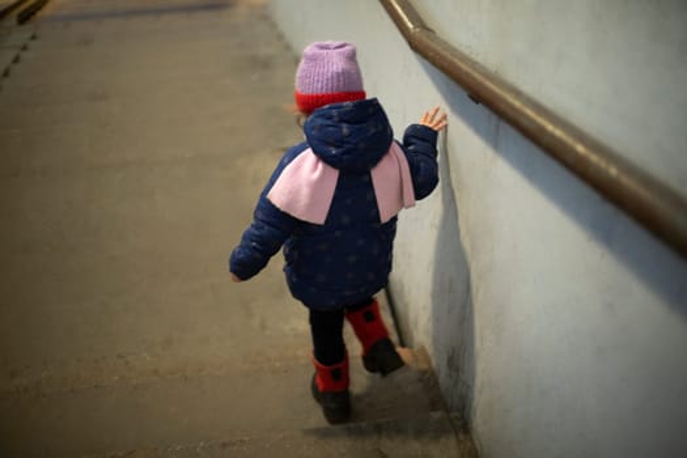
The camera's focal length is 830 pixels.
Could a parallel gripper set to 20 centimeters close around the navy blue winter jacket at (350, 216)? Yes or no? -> no
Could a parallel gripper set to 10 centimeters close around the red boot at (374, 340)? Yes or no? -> yes
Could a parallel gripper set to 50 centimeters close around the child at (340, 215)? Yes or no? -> yes
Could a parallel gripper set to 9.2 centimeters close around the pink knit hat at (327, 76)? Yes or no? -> no
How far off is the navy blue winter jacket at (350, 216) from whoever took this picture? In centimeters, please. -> ~185 centimeters
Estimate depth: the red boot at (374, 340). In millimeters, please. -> ~2211 millimeters
